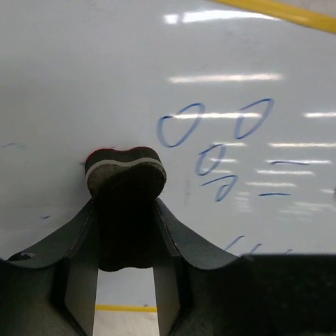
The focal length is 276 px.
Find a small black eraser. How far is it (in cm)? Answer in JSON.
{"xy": [125, 178], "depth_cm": 13.5}
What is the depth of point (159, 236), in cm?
9.2
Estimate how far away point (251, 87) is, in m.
0.14
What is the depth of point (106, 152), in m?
0.14
